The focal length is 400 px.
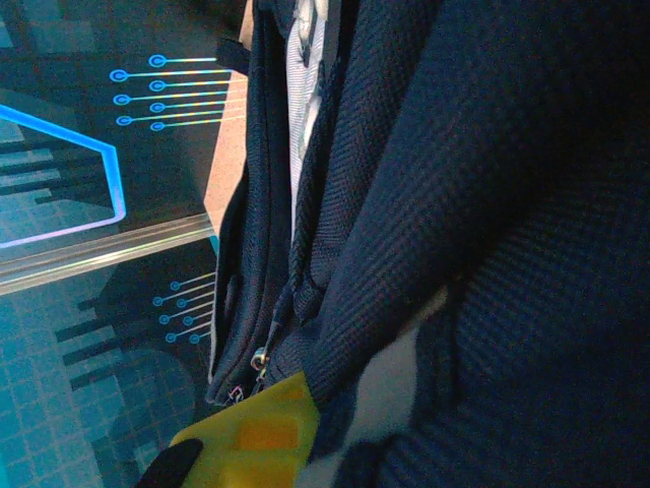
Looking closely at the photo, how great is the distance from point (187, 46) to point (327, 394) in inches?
17.34

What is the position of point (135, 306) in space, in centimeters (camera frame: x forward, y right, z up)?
(73.8, -35.6, -10.9)

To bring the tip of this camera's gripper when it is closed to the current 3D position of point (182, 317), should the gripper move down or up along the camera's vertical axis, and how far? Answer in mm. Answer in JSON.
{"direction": "down", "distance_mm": 99}

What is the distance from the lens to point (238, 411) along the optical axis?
0.07 meters

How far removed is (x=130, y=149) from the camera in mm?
533

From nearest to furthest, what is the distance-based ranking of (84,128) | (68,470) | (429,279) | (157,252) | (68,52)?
(429,279) → (68,52) → (84,128) → (68,470) → (157,252)

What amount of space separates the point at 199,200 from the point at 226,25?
0.39 m

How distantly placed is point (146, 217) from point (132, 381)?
0.29 meters

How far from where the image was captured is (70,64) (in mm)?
380

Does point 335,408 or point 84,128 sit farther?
point 84,128

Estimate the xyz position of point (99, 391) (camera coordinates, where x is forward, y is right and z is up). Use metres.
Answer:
(0.670, -0.387, -0.245)

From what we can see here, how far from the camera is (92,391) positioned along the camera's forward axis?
66.7 cm

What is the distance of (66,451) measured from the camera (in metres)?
0.63

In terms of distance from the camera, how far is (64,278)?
2.332ft

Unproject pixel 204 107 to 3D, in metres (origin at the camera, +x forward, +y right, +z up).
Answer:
(0.513, -0.158, 0.182)

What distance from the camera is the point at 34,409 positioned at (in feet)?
2.07

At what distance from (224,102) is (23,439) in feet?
1.98

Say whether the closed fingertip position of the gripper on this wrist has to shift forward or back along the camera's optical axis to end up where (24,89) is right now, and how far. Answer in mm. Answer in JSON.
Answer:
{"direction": "forward", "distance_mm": 292}

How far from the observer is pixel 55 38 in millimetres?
350

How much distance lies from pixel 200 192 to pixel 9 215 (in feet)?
0.92

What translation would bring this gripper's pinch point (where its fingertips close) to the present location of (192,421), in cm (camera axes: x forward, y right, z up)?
(61.2, -24.1, -27.5)

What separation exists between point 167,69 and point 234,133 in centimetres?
11.2

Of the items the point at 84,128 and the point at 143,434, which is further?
the point at 143,434

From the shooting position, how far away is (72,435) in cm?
63.6

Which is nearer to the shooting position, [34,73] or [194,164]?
[34,73]

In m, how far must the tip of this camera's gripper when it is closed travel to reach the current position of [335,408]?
0.02

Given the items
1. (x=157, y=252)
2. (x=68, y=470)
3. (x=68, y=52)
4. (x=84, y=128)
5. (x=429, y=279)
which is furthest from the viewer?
(x=157, y=252)
